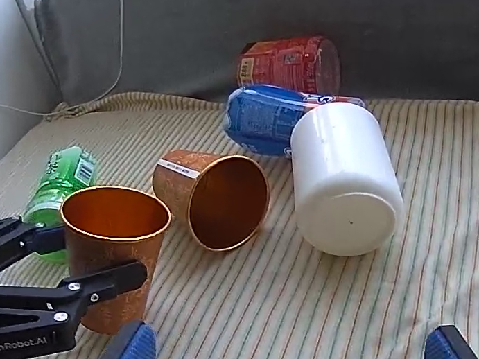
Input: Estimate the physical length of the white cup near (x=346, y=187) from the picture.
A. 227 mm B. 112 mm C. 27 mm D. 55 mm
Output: B. 112 mm
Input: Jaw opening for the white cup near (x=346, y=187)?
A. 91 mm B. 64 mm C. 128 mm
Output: B. 64 mm
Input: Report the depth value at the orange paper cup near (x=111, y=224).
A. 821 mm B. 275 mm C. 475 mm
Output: B. 275 mm
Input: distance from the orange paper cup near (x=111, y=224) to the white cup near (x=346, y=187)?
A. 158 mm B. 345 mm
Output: A. 158 mm
